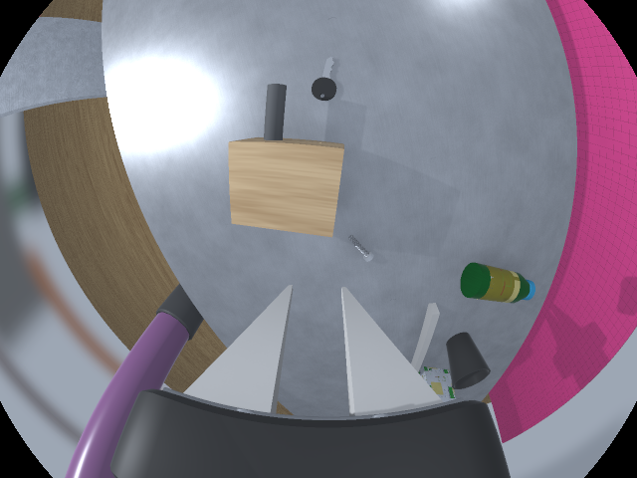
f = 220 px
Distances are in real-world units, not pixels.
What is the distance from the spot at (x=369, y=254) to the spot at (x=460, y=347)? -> Approximately 23.1 centimetres
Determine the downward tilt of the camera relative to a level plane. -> Approximately 61 degrees
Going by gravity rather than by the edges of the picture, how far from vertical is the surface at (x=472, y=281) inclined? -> Approximately 0 degrees
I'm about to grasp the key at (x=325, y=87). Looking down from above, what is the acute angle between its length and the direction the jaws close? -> Approximately 70 degrees
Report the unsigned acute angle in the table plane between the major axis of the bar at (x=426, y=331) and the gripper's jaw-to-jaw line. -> Approximately 81 degrees
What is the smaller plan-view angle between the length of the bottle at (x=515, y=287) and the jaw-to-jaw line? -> Approximately 8 degrees
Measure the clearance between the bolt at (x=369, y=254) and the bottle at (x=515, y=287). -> Approximately 12.6 centimetres
